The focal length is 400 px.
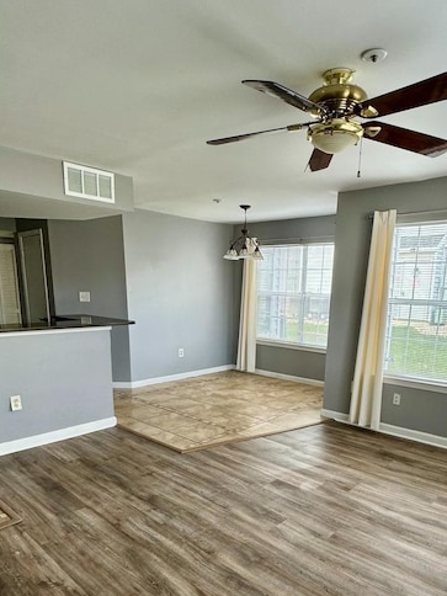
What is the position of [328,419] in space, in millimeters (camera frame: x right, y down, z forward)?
(1235, 1452, 4478)

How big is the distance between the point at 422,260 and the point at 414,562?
9.45ft

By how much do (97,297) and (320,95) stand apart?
4.56 meters

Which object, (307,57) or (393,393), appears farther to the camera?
(393,393)

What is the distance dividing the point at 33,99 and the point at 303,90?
4.86 feet

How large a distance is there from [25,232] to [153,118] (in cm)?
441

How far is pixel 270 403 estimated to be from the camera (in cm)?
515

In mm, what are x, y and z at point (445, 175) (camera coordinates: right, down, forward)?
(2016, -1035, 3870)

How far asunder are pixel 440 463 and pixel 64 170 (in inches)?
161

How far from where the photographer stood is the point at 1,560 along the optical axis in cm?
203

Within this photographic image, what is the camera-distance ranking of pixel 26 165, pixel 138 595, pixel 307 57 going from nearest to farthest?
pixel 138 595, pixel 307 57, pixel 26 165

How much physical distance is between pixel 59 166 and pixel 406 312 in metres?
3.42

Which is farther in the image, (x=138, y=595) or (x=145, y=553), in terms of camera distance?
(x=145, y=553)

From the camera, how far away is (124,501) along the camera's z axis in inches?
104

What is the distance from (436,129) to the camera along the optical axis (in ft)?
9.20

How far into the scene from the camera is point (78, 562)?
1995 mm

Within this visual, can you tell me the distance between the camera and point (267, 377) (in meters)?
6.66

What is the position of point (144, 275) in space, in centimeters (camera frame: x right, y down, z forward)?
(-108, -22, 594)

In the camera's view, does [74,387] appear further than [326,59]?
Yes

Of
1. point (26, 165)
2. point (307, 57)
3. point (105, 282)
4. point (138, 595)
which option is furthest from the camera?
point (105, 282)

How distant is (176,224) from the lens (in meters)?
6.48

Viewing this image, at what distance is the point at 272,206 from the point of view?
564 centimetres

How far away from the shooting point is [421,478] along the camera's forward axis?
296 cm
